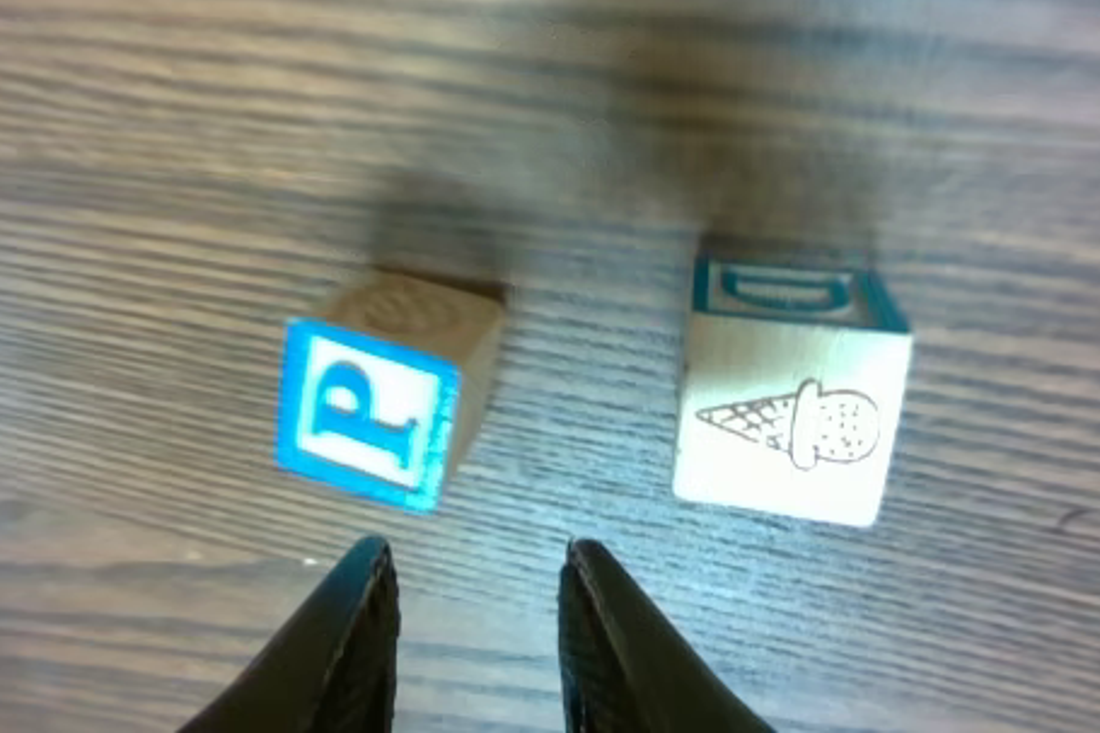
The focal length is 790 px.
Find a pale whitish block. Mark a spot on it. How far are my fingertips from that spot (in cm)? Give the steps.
Where the fingertips would meet: pixel (472, 582), depth ≈ 9.5 cm
Pale whitish block: pixel (801, 332), depth ≈ 10.6 cm
Ahead = object depth − fingertip depth = 10.6 − 9.5 = 1.1 cm
Right of the fingertips ≈ 4.5 cm
Down from the fingertips ≈ -3.0 cm
Distance = √(ahead² + right² + down²) = √(1.1² + 4.5² + (-3.0)²) = 5.5 cm
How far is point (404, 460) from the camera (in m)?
0.130
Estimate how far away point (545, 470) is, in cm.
15.8
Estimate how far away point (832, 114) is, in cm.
12.4
